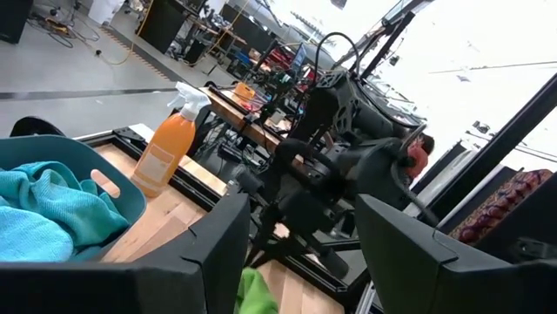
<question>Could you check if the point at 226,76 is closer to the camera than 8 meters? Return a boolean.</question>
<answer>True</answer>
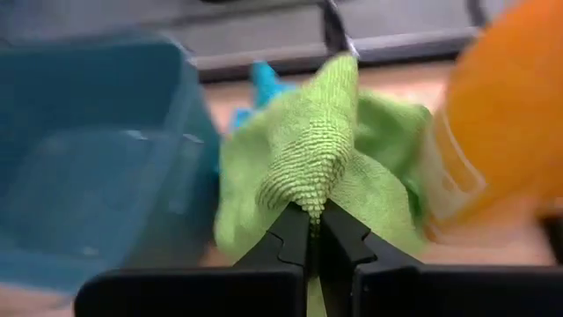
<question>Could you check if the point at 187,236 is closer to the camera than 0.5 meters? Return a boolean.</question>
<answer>True</answer>
